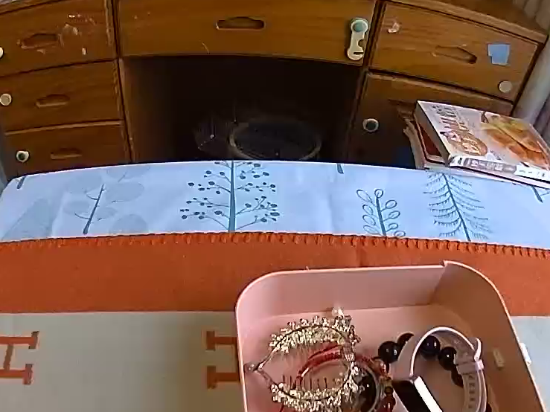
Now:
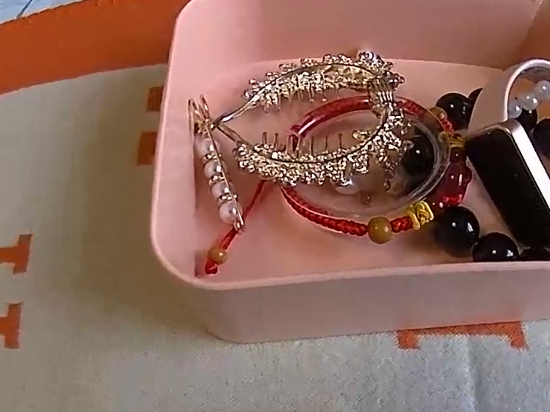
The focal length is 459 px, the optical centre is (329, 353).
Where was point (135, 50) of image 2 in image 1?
[190, 296]
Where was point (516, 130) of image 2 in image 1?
[416, 380]
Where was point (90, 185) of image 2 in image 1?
[179, 398]
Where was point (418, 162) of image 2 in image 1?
[368, 391]
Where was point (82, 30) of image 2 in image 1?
[145, 266]
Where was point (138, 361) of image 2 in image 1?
out of view
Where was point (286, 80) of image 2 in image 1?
[292, 336]
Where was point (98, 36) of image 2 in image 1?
[159, 275]
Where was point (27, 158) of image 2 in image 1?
[128, 371]
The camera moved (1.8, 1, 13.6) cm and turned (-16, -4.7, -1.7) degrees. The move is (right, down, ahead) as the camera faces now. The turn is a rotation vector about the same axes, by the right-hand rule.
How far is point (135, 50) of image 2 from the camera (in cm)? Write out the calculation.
Same point in image 1: (190, 296)
Lens distortion: too large to triangulate
Depth ≈ 16.6 cm
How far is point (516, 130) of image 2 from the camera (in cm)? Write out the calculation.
Same point in image 1: (416, 380)
Lens distortion: too large to triangulate
Depth ≈ 11.3 cm
